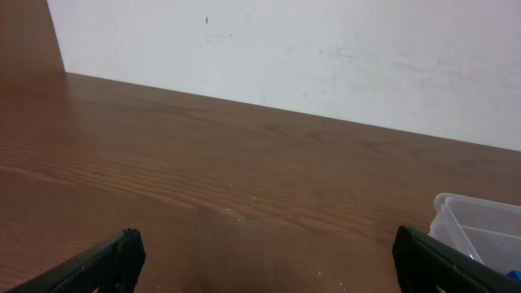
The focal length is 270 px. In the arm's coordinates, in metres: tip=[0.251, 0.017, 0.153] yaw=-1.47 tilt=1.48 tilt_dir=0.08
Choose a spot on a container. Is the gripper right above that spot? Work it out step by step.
Container: at (477, 219)
Spot straight below the gripper: below the picture
Offset right in the picture: about 0.224 m
Offset up in the picture: about 0.116 m
Picture right, in the arm's axes = (cos(yaw), sin(yaw)) = (cos(-1.47), sin(-1.47)) = (0.101, -0.995)
Picture up, in the arm's axes = (-sin(yaw), cos(yaw)) = (0.995, 0.101)
Move = offset right * picture right + offset up * picture up = 0.224 * (0.101, -0.995) + 0.116 * (0.995, 0.101) = (0.138, -0.211) m
Target = tip + move = (0.251, 0.017) + (0.138, -0.211) = (0.389, -0.194) m
Distance to move = sqrt(0.138^2 + (-0.211)^2) = 0.252 m
Lined up (within 0.02 m)? 0.252 >= 0.02, so no
